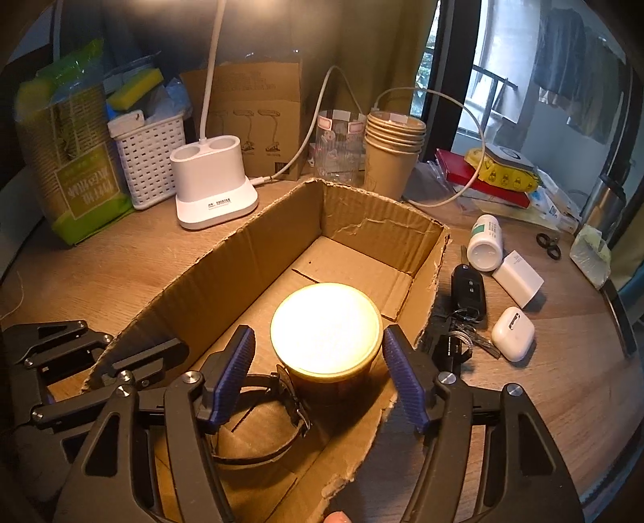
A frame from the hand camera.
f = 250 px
hey which is further back, the gold lid at [326, 326] or the white charger at [517, 278]
white charger
Which is further into the scene, the wristwatch at [291, 401] or the white basket at [151, 161]?
white basket
How far is the surface at [497, 309] from me, looking through this camera, in centimetres? Digits only.
20.5
How far is the surface at [263, 325] from where the picture was taken, in centimetres? Digits only.
18.6
Could you tell me how far apart the surface at [290, 429] and the car key at [469, 292] really are, in centimetres? Digits only.
18.8
Please give distance of the open cardboard box at [374, 229] from the white earbud case at [513, 332]. [centimetres] Digits only.
16.3
how far is the surface at [239, 257] from the gold lid at [326, 326] in real life
[centimetres] Digits only.
8.2
For the surface at [290, 429] and the open cardboard box at [374, 229], which is farther from the camera?
open cardboard box at [374, 229]
